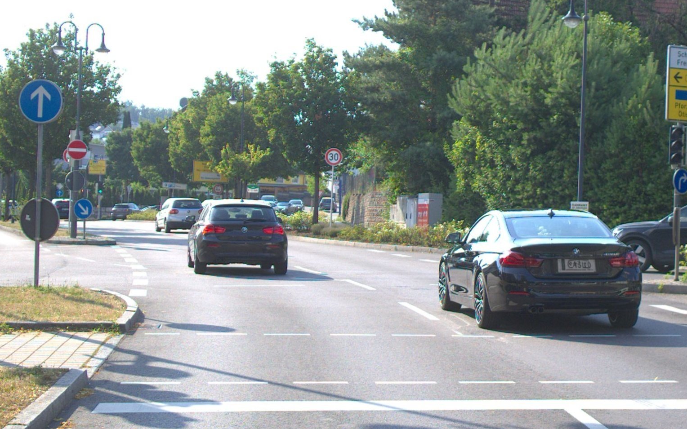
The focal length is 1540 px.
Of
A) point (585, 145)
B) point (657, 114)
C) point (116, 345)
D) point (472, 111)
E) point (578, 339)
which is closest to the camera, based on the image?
point (116, 345)

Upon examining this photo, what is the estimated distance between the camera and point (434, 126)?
56003 millimetres

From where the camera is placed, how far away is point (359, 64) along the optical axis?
67198 millimetres

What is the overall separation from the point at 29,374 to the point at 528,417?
3.77m

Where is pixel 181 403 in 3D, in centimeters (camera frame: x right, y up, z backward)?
(-117, -135, -1115)

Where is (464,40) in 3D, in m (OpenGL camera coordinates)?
(4.42, 6.29, -56.00)

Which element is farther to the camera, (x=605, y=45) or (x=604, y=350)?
(x=605, y=45)

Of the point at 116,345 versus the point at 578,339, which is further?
the point at 578,339

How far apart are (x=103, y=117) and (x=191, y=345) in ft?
141

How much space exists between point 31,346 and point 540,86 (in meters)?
31.9

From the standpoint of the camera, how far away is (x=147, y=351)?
48.6 ft

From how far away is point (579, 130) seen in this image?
4256 centimetres

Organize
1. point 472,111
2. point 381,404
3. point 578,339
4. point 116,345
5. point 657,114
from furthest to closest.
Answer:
point 472,111 > point 657,114 > point 578,339 > point 116,345 > point 381,404

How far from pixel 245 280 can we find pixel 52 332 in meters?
10.3

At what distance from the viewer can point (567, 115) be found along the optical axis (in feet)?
140

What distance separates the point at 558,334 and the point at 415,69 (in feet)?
131

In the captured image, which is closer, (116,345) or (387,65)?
(116,345)

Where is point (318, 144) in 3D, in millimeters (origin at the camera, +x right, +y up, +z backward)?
(-908, 2487, -55445)

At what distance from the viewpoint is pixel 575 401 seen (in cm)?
1135

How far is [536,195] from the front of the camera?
147 ft

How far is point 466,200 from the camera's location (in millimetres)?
49256

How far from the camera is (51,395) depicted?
10662 mm

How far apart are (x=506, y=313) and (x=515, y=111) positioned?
96.5ft
